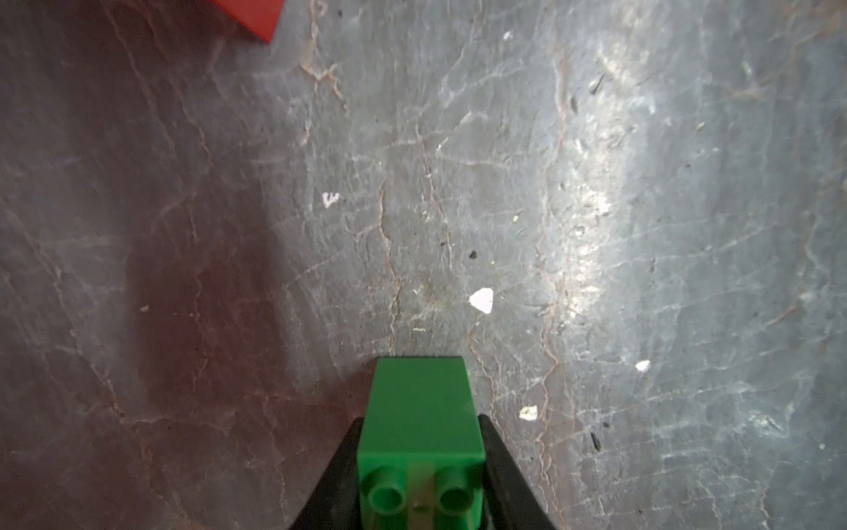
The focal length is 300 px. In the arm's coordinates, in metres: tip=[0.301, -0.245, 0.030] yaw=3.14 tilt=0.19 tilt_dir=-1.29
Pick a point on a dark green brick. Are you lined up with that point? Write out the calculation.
Dark green brick: pixel (419, 404)
Where the gripper would land: (420, 431)
Error right in the picture ≈ 0.000 m
Error up in the picture ≈ 0.015 m
Picture right, in the arm's axes = (cos(yaw), sin(yaw)) = (cos(3.14), sin(3.14)) = (-1.000, 0.002)
Picture up, in the arm's axes = (-sin(yaw), cos(yaw)) = (-0.002, -1.000)
Move = error right · picture right + error up · picture up = 0.000 · (-1.000, 0.002) + 0.015 · (-0.002, -1.000) = (0.000, -0.015) m
New position = tip + move = (0.301, -0.245) + (0.000, -0.015) = (0.301, -0.260) m
Length of the move = √(0.000² + (-0.015)²) = 0.015 m
Lined up (within 0.02 m)? 0.015 < 0.02, so yes
